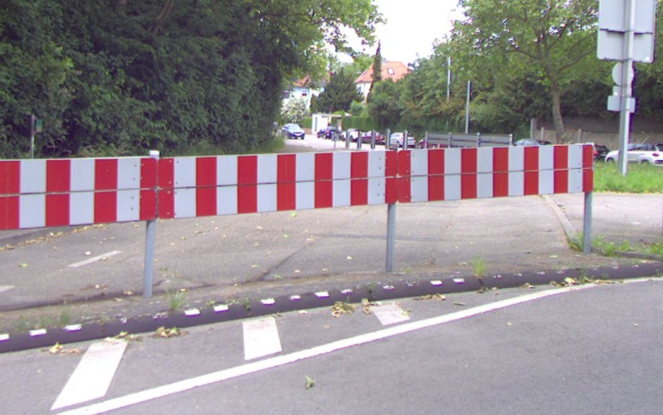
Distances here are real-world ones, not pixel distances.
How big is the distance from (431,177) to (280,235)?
2988 millimetres

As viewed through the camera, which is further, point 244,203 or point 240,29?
point 240,29

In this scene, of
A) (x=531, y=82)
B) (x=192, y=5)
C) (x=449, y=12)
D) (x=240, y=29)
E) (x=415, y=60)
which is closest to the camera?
(x=192, y=5)

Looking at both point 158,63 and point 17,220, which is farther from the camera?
point 158,63

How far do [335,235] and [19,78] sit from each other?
6.75m

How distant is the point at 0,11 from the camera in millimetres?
12337

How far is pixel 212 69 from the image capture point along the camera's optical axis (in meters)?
22.3

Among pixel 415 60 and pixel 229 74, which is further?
pixel 415 60

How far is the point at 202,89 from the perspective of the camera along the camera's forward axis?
66.2 feet

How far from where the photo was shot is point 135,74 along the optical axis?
60.7ft

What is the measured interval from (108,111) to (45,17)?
2.47 meters

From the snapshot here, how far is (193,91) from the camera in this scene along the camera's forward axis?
66.3ft

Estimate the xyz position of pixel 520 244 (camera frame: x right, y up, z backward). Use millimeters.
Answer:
(2125, -380, -9026)

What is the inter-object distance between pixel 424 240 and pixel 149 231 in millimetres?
3637

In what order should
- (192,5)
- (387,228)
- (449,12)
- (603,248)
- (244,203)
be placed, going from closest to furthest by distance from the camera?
(244,203) < (603,248) < (387,228) < (192,5) < (449,12)

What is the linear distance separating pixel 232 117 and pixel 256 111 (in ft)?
9.14

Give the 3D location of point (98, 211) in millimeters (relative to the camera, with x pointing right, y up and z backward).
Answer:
(-1847, -53, -5553)

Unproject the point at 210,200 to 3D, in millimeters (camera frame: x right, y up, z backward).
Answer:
(-1033, 51, -6134)

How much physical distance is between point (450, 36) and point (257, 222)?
104ft

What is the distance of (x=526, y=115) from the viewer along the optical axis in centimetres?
6007

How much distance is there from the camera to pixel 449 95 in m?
70.6

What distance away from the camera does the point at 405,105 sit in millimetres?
75636

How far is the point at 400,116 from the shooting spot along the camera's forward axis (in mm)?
80505
